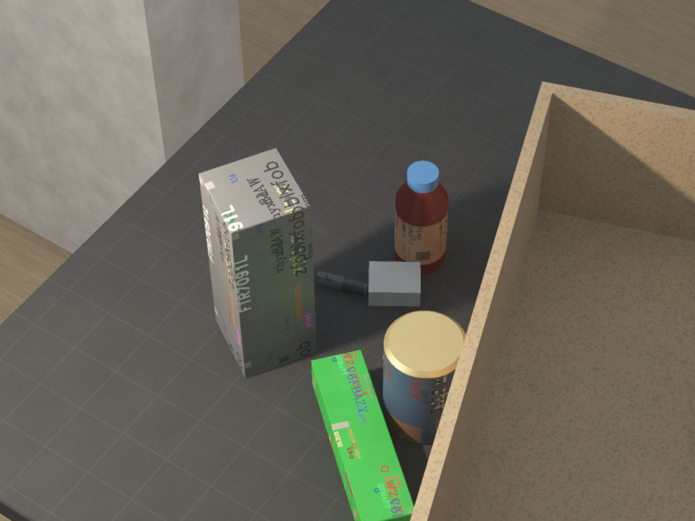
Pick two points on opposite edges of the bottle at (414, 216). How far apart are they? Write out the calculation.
Real size ~ 5.0 cm
Endpoints: (395, 216), (447, 218)
Size in pixels = sqrt((447 - 395)**2 + (218 - 216)**2) = 52 px
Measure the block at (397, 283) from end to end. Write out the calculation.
Real size ~ 5.0 cm
Endpoints: (368, 283), (420, 284)
Size in pixels = sqrt((420 - 368)**2 + (284 - 283)**2) = 52 px
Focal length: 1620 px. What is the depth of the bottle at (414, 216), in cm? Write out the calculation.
Depth = focal length * real size / size in pixels = 1620 * 5.0 / 52 = 155.8 cm
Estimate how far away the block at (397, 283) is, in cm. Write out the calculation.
Depth = focal length * real size / size in pixels = 1620 * 5.0 / 52 = 155.8 cm
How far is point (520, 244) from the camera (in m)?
1.551
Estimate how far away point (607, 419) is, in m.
1.500
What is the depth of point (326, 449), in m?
1.486
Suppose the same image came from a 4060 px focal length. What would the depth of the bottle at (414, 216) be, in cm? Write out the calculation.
Depth = focal length * real size / size in pixels = 4060 * 5.0 / 52 = 390.4 cm
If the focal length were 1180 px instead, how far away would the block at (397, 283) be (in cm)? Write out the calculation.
Depth = focal length * real size / size in pixels = 1180 * 5.0 / 52 = 113.5 cm
